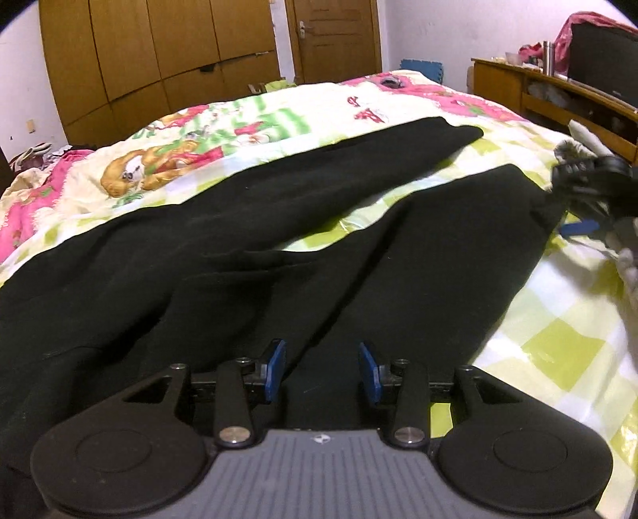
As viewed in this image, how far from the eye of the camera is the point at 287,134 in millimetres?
523

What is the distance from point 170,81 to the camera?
1.499m

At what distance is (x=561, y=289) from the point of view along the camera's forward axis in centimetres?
20.4

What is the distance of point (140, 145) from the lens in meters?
0.681

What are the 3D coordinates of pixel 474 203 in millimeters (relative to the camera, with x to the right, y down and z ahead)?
(131, -64, 227)

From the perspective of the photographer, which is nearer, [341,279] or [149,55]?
[341,279]

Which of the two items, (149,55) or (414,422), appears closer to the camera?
(414,422)

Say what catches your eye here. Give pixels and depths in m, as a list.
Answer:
- bed (566, 327): 0.174 m

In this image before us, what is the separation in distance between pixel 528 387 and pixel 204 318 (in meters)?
0.222

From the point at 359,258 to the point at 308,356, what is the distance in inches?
2.82

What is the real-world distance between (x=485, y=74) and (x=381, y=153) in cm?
139.1

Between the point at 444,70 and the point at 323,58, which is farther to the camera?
the point at 323,58

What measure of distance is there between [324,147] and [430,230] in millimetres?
255

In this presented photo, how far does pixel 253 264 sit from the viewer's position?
0.744 ft

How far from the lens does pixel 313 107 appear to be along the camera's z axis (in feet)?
2.162

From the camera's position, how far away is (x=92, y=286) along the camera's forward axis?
24.4cm

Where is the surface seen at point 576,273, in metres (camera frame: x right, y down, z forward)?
(0.249, -0.004, 0.211)

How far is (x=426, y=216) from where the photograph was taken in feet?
0.728
